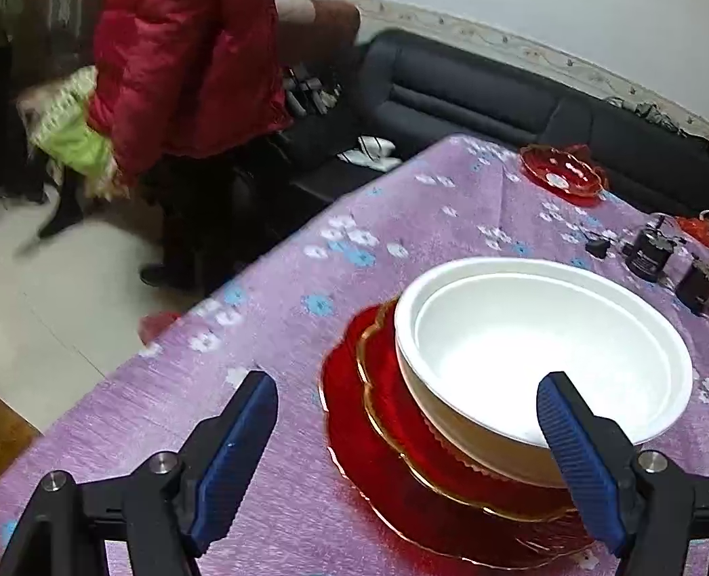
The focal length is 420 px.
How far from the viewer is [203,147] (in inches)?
30.25

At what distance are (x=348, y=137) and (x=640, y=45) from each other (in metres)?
1.324

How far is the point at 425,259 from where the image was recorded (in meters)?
0.417

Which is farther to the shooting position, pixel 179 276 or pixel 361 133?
pixel 361 133

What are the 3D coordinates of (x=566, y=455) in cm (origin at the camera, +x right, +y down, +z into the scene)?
(4.9, 4.1, 8.5)

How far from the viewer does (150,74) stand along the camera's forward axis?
1.884 feet

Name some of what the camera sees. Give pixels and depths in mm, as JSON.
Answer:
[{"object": "purple flowered tablecloth", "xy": [274, 574], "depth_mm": 179}]

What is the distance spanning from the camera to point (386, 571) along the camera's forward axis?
0.189m

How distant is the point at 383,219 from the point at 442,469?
12.81 inches

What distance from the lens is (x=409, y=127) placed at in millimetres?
1540

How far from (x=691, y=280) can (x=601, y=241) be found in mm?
152

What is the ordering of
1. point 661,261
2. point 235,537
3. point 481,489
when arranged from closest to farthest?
point 481,489 < point 235,537 < point 661,261

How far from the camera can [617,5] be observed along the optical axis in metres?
1.184

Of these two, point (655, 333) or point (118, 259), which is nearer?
point (655, 333)

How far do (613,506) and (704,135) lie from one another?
2034mm

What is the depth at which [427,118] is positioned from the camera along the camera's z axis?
1538 mm

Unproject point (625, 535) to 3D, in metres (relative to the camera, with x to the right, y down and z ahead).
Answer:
(0.045, 0.045, 0.052)

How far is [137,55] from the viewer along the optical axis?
559 mm
